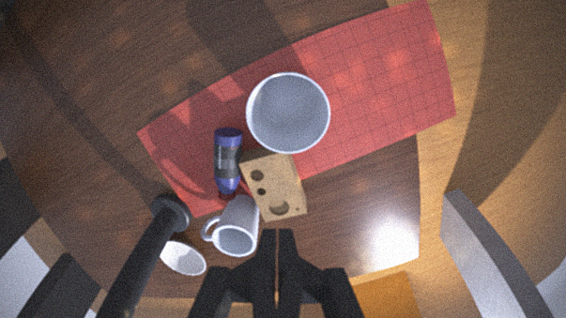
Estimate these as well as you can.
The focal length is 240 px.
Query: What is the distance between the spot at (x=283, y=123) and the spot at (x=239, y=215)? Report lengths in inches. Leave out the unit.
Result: 6
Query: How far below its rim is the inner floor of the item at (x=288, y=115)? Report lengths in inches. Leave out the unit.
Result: 3
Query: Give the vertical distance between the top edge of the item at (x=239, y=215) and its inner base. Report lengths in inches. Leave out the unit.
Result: 4
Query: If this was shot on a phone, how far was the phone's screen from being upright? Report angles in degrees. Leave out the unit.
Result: 64
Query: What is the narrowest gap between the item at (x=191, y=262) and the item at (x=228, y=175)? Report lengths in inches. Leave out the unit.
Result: 7
